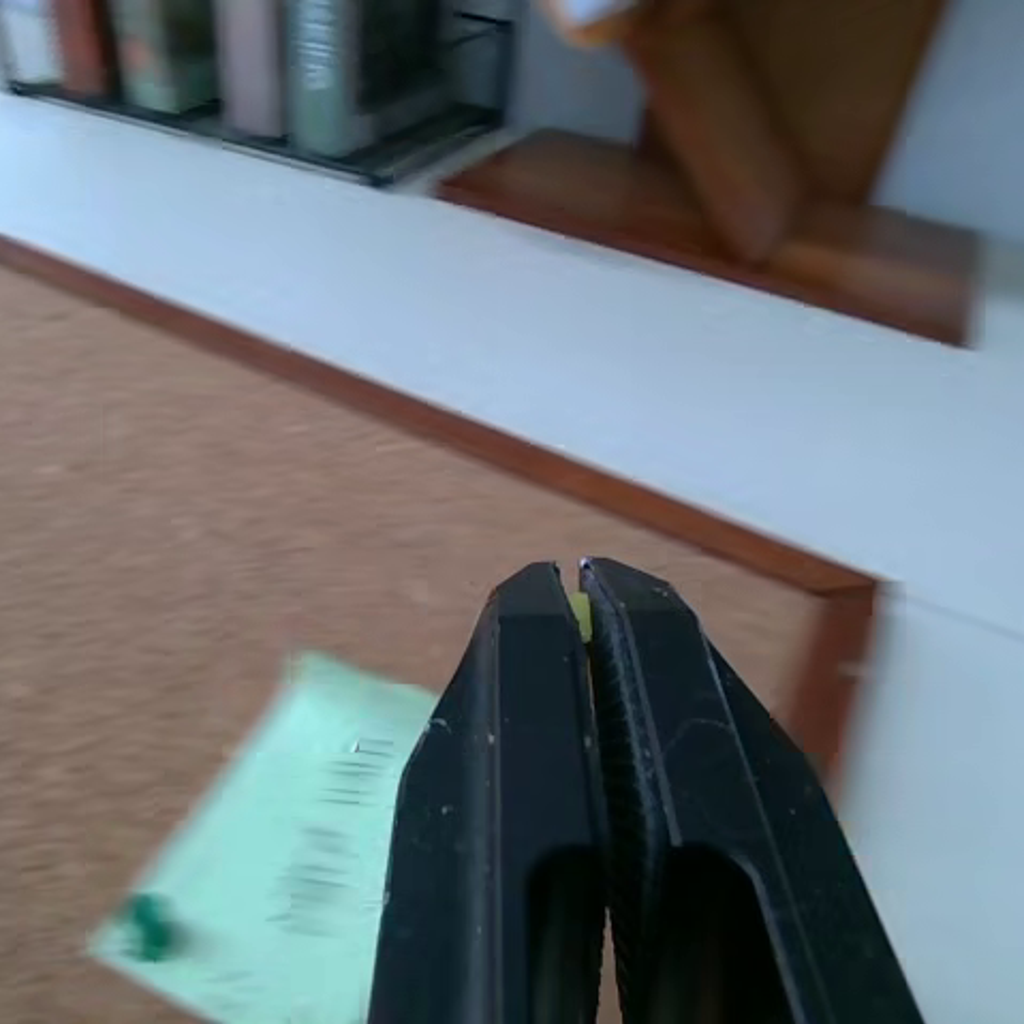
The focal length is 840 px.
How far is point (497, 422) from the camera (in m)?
0.298
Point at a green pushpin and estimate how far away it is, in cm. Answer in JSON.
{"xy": [146, 913], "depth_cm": 15.3}
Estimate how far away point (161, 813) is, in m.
0.170
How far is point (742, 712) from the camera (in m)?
0.070
